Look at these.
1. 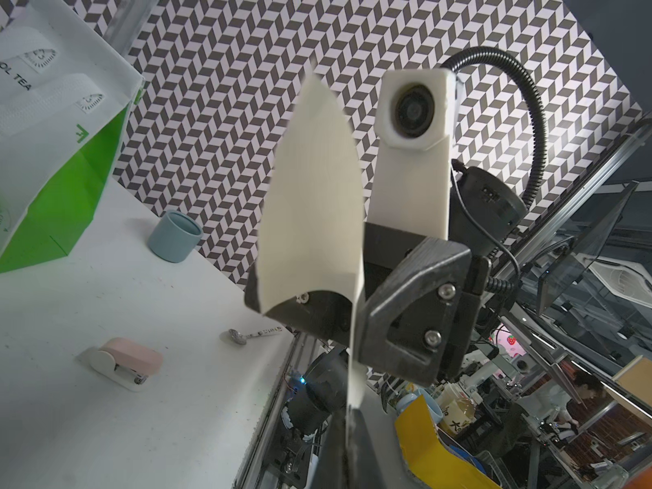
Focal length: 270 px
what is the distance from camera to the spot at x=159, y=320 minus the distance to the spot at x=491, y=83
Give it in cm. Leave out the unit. -21.5
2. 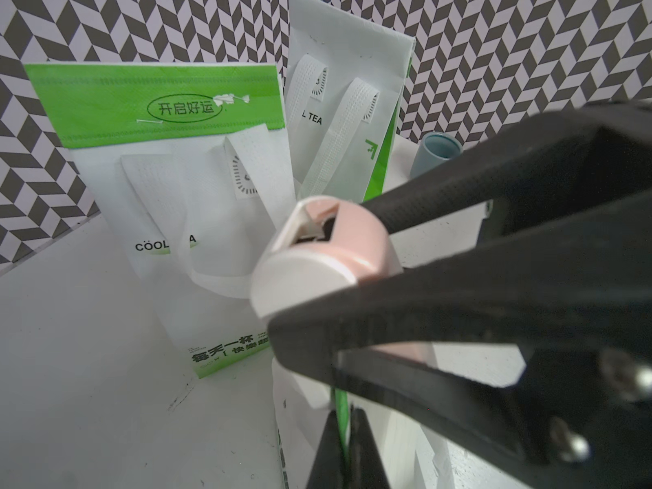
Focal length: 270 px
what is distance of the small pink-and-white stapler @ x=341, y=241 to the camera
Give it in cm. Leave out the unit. 6.4
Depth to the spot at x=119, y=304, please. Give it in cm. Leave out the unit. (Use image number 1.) 39.3
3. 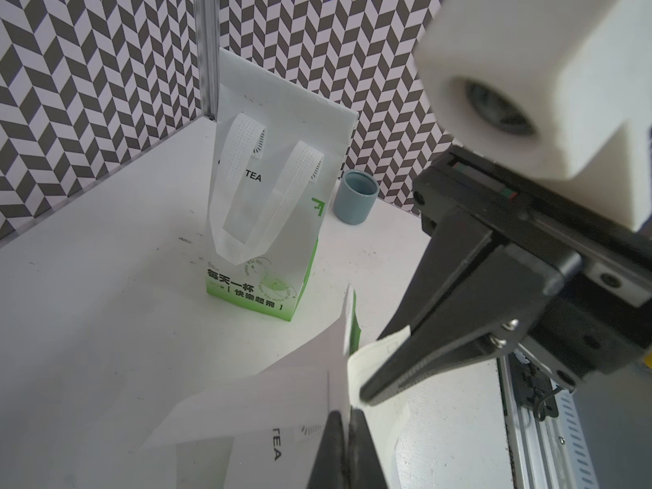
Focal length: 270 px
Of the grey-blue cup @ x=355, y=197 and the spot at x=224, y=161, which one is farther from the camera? grey-blue cup @ x=355, y=197
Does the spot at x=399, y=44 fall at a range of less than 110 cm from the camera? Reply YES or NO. YES
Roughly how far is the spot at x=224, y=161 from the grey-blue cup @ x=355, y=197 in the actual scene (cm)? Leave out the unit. 29.1
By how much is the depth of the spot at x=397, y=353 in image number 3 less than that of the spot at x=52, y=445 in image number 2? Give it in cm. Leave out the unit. 16.0
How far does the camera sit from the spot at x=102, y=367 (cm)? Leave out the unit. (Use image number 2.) 30.8
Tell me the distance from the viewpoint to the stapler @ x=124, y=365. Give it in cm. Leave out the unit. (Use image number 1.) 31.0
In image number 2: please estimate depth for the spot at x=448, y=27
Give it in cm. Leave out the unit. 52.3
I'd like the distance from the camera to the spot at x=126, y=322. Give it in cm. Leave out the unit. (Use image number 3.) 33.0
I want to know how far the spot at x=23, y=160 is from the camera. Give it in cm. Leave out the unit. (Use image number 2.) 34.6
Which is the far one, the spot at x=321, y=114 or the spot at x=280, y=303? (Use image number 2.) spot at x=321, y=114
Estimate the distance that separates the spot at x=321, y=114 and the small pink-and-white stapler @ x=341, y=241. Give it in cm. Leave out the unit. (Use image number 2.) 24.9
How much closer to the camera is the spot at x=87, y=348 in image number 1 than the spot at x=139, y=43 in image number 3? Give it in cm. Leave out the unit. 13.1
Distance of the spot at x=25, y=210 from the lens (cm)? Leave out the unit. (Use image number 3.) 36.9
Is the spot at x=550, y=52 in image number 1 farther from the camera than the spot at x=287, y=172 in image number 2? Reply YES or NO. YES
